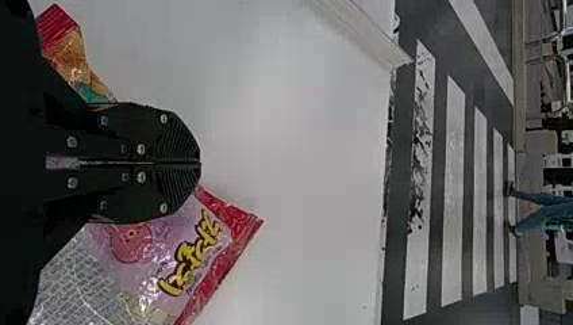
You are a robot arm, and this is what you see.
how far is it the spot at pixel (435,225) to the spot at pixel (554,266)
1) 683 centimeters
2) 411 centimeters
1)
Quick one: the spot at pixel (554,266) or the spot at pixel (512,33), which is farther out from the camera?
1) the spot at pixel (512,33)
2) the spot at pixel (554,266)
2)
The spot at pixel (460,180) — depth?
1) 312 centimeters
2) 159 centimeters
1)
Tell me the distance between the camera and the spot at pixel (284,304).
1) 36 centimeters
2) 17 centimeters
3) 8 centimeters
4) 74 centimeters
1)
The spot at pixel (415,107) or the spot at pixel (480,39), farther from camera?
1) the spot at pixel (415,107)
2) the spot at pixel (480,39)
2)
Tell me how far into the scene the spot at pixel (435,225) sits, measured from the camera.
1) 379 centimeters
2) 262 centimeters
2)
